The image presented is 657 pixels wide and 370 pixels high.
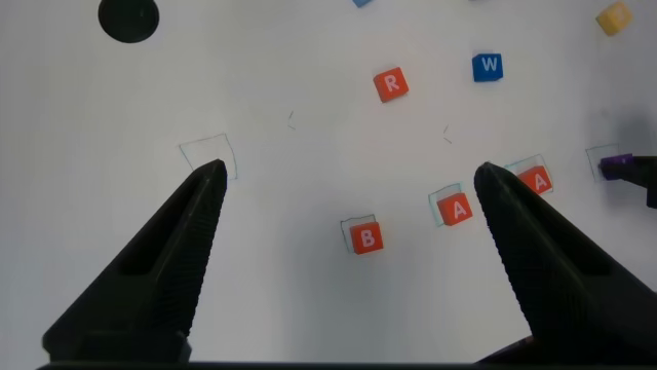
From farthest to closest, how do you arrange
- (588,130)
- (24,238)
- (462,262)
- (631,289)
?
1. (588,130)
2. (462,262)
3. (24,238)
4. (631,289)

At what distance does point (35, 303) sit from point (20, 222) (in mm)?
79

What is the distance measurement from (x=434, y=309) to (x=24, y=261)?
427 mm

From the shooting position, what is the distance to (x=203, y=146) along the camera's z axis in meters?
0.348

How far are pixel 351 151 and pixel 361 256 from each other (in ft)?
0.386

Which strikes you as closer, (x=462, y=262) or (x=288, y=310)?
(x=288, y=310)

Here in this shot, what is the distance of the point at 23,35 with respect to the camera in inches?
12.79

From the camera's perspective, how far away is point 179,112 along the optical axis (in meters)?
0.346

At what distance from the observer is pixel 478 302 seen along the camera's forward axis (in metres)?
0.390

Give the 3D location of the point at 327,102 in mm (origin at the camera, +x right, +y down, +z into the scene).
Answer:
(6, -92, 373)

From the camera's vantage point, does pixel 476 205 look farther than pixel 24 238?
Yes

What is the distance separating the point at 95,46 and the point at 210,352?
333mm

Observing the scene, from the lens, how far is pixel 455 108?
1.309 ft

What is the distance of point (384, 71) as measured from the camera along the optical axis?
38.6cm

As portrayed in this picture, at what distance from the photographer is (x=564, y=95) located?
42.6 cm

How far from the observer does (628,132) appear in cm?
44.1

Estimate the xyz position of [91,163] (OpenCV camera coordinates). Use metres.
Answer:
(-0.231, -0.020, 0.329)

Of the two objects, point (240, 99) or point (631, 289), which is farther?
point (240, 99)

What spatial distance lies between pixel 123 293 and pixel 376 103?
1.148 feet

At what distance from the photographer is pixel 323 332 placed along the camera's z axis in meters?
0.358

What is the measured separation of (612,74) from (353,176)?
0.387m

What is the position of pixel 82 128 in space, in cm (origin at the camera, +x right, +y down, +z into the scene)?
(-24.1, -5.5, 33.0)

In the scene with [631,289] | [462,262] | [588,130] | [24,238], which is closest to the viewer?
[631,289]
